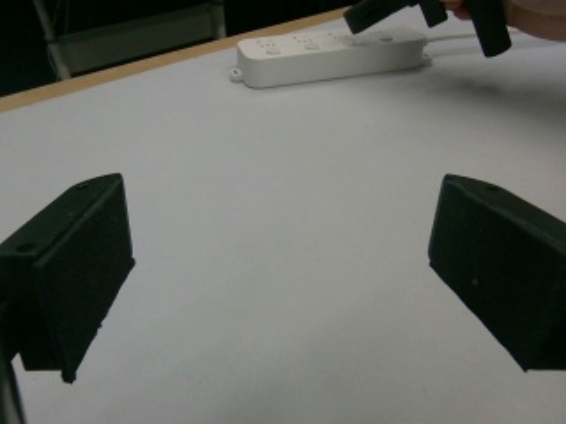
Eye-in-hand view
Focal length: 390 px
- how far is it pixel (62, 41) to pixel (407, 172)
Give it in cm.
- roughly 168.7 cm
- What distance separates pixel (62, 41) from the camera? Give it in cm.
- roughly 148.7 cm
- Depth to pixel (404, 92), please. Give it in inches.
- roughly 15.7 in
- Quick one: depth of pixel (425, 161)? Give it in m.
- roughly 0.303 m
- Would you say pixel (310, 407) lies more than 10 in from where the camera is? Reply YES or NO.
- NO
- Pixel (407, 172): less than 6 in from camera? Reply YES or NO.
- NO
